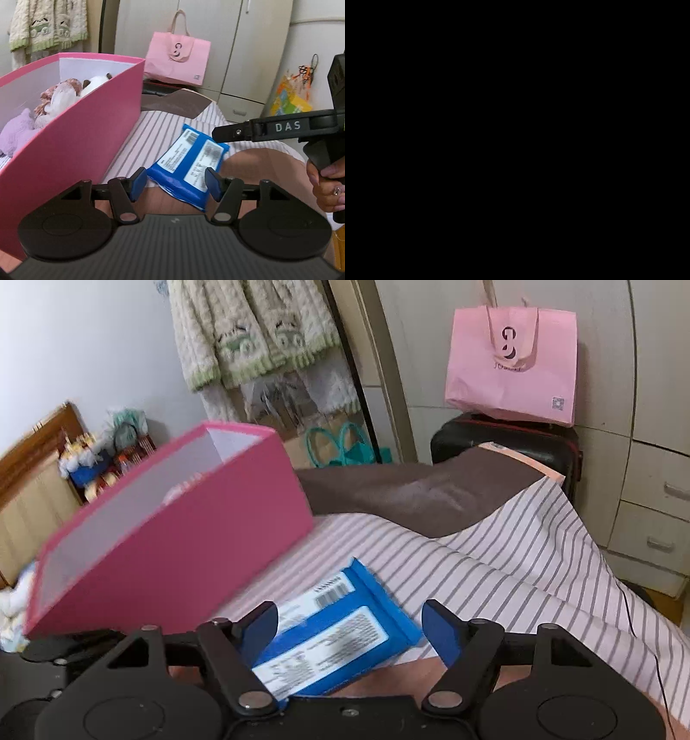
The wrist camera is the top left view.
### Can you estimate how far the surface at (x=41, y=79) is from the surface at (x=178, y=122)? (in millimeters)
291 mm

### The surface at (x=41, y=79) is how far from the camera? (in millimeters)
217 mm

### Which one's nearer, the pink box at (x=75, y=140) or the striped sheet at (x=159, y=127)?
the pink box

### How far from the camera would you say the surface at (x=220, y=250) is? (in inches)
1.7 in

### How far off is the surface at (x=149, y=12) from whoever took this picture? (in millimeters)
714 mm

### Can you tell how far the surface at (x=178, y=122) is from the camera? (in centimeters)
30.9 cm

